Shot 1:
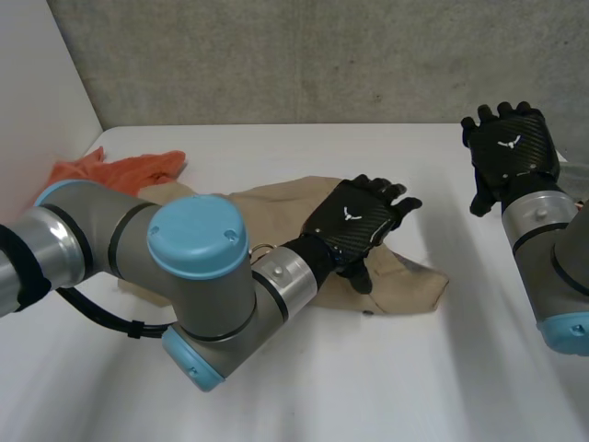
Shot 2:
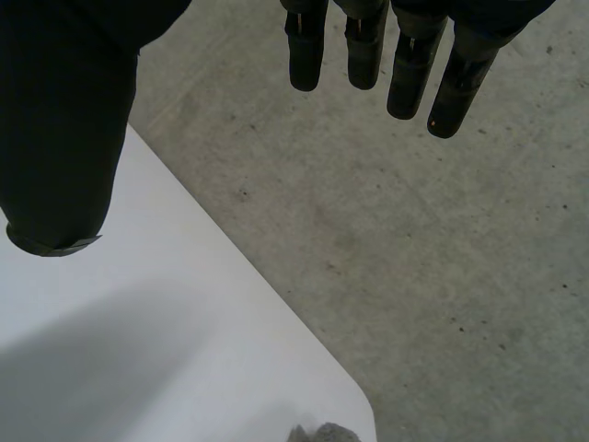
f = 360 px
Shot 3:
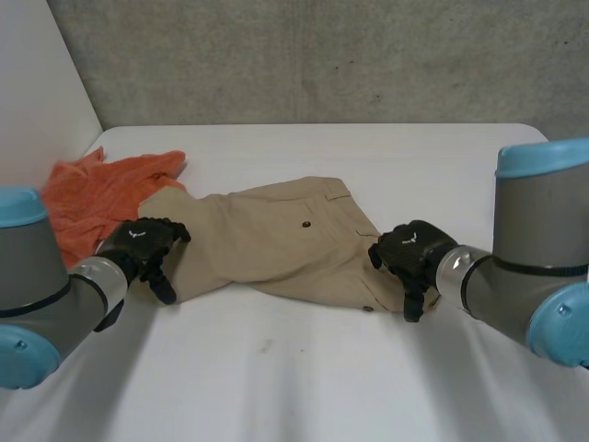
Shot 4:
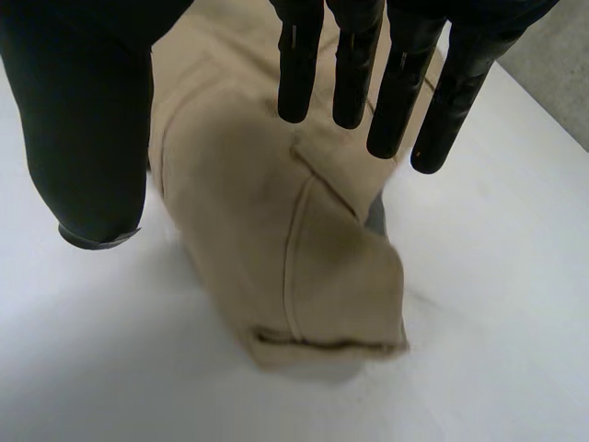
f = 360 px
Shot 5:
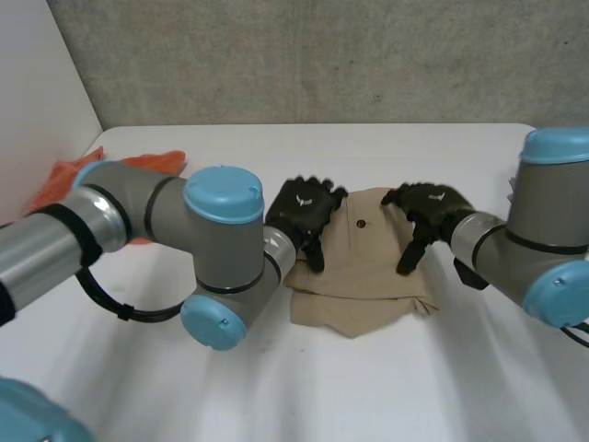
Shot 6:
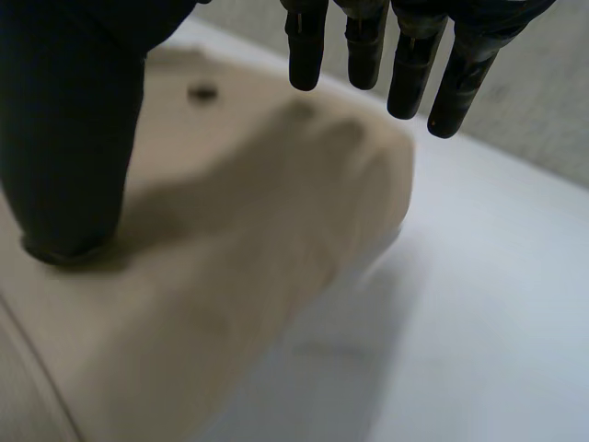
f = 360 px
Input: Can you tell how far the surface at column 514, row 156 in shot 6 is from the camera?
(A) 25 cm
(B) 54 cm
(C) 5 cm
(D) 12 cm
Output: (B) 54 cm
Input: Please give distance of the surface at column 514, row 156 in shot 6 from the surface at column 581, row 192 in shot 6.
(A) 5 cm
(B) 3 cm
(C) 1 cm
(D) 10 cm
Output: (D) 10 cm
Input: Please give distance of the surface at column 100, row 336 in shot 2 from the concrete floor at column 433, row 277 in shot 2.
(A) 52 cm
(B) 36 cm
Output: (A) 52 cm
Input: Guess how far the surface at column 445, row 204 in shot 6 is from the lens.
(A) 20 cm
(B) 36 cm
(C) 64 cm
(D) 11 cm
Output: (B) 36 cm
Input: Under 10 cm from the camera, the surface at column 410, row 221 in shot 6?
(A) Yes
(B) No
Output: (B) No
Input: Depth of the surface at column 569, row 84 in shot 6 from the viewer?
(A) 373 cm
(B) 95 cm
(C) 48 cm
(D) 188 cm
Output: (C) 48 cm
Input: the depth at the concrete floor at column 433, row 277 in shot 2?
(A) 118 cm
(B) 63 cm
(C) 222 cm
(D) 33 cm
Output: (B) 63 cm
